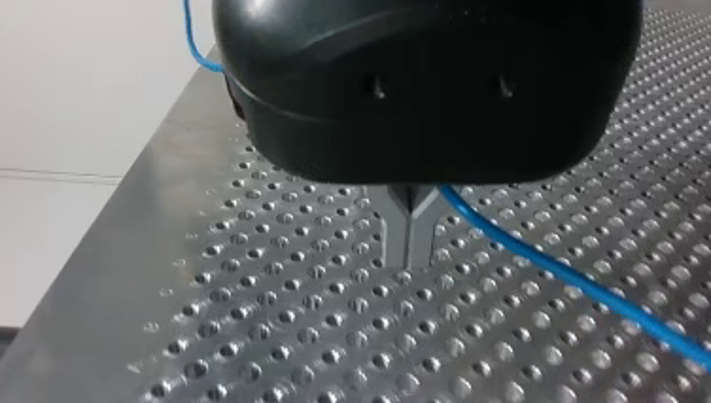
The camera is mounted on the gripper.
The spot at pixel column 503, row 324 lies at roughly 0.25 m from the camera.
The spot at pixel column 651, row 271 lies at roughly 0.28 m from the camera.
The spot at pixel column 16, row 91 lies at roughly 1.36 m from the camera.
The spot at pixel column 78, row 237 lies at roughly 1.33 m from the camera.
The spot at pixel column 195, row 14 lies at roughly 1.27 m from the camera.
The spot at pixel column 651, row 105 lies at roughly 0.46 m from the camera.
